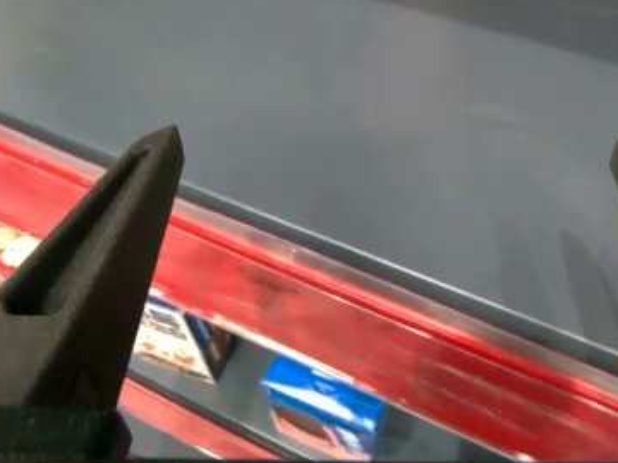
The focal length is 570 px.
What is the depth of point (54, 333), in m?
0.07
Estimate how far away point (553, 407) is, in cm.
15.6
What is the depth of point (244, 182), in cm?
18.6
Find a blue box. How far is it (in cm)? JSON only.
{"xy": [327, 414], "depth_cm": 46.6}
